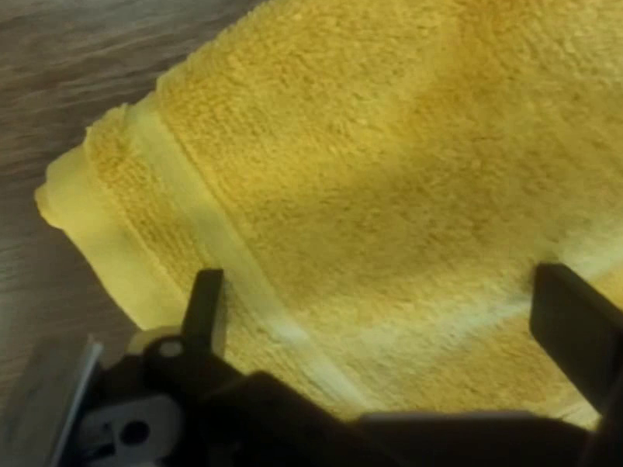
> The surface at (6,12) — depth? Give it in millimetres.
178 millimetres.
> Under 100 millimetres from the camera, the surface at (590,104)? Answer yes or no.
No.
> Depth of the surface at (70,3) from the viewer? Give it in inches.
It's roughly 7.0 inches from the lens.
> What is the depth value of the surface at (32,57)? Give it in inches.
About 7.1 inches.
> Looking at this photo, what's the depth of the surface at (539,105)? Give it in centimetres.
The surface at (539,105) sits about 14.3 centimetres away.
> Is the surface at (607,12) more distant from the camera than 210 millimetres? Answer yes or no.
No.
